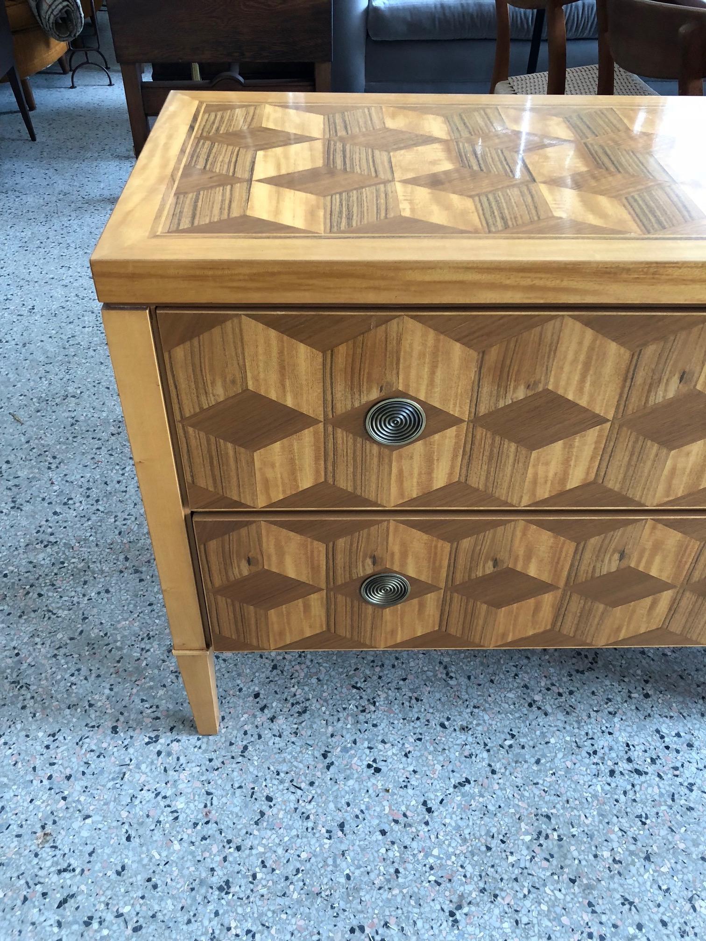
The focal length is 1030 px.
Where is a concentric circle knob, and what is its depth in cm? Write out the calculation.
Pixel: (395, 422)
Endpoints: (365, 424), (426, 418)
Apparent span = √((426 - 365)² + (424 - 418)²) = 61 px
Actual span ≈ 5.7 cm
Depth = focal length · actual span / apparent span = 1030 · 5.7 / 61 = 96.2 cm
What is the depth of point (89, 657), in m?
1.22
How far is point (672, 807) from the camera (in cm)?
112.5
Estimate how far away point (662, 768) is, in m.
1.15
